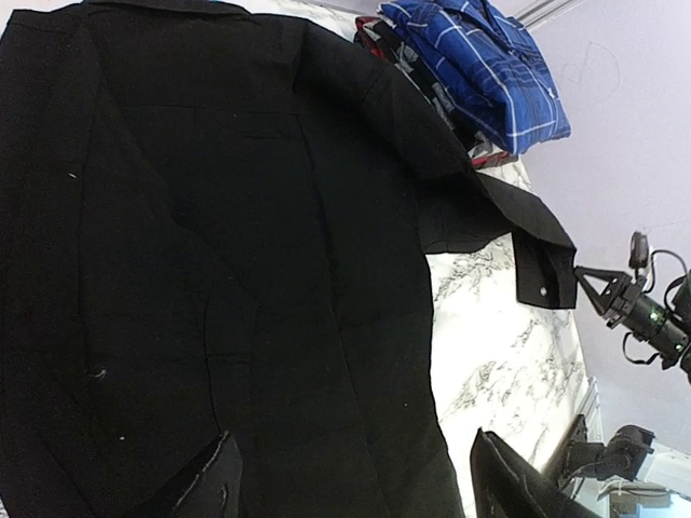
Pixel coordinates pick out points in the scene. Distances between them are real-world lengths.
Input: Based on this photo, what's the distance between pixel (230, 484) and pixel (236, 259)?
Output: 0.180 m.
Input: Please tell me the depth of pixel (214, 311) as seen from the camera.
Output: 0.224 m.
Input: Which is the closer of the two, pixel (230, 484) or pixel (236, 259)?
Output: Pixel (230, 484).
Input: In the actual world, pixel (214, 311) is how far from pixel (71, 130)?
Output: 0.159 m.
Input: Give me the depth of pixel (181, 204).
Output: 0.228 m.
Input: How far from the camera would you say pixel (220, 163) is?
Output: 0.254 m.
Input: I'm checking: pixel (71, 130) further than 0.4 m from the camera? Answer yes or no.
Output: No.
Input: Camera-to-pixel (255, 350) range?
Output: 0.237 m.
